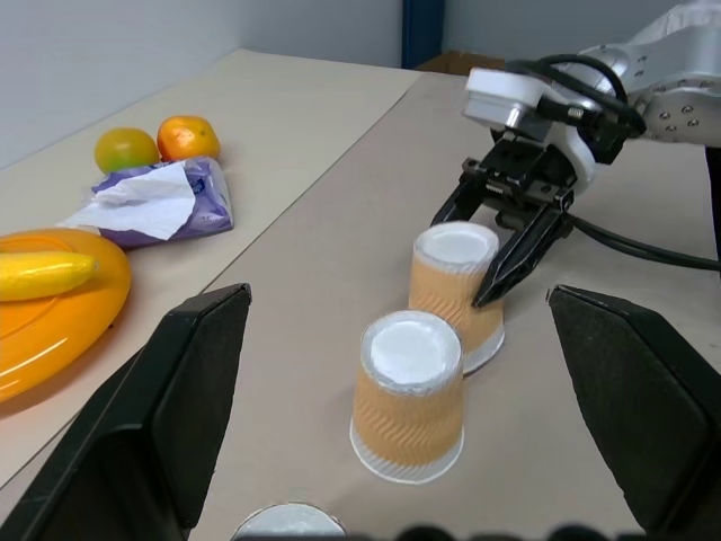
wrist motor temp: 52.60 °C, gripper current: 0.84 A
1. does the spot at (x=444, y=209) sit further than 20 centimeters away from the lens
Yes
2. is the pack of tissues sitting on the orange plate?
no, it's on the table
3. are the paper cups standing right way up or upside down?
upside down
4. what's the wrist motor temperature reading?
52.60 °C
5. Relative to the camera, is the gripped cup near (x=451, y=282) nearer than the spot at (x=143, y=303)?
Yes
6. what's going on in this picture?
a robot arm is reaching for one of a few tan and white paper cups on a table, with some fruit, a pack of tissues and an orange plate off to the left.
